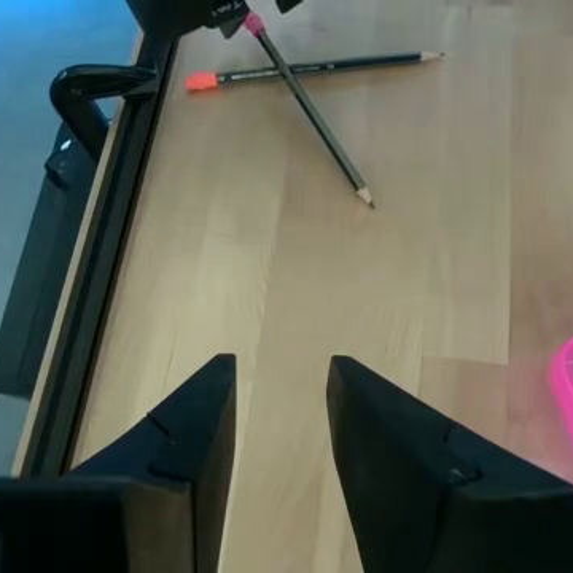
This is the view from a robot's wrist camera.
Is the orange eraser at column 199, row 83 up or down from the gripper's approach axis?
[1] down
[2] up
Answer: [2]
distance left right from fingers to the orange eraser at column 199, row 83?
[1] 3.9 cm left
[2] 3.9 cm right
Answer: [1]
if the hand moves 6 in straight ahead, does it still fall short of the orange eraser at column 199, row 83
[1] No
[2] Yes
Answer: [2]
